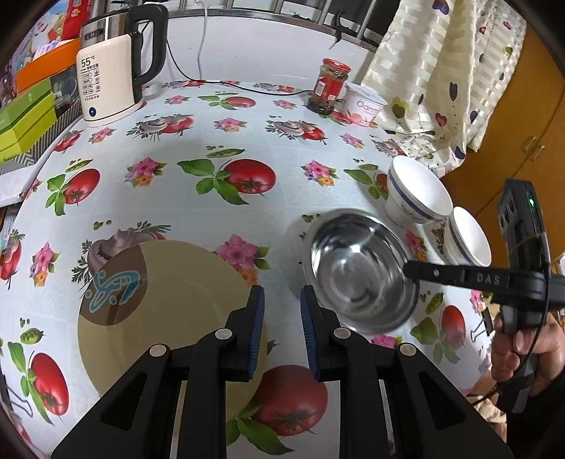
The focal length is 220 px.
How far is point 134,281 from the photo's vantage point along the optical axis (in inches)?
5.48

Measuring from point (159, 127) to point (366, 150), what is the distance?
1.275 ft

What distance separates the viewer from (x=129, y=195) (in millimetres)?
208

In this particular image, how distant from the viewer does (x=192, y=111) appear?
336mm

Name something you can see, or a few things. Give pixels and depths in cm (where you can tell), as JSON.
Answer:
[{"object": "binder clip", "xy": [484, 325]}, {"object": "yoghurt tub", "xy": [364, 104], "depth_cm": 41.7}, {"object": "curtain", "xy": [441, 71]}, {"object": "steel bowl", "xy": [357, 272], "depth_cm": 20.7}, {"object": "beige plate", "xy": [166, 314], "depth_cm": 14.1}, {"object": "electric kettle", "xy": [113, 71]}]

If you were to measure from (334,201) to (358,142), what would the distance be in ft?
0.723

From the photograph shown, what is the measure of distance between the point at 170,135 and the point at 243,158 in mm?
131

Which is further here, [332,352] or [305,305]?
[305,305]

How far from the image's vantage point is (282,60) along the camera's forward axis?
1.668 ft

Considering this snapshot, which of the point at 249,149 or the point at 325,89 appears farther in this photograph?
the point at 325,89

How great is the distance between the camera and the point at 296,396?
0.475 feet

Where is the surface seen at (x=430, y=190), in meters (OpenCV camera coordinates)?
(0.231, -0.073, 0.274)

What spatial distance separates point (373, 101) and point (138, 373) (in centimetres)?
56.9

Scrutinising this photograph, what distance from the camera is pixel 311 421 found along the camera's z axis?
5.24 inches

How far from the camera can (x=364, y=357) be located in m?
0.062

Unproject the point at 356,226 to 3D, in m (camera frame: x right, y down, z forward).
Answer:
(0.077, -0.011, 0.215)

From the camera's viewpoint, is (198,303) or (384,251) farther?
(384,251)

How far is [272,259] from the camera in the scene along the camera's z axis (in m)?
0.210
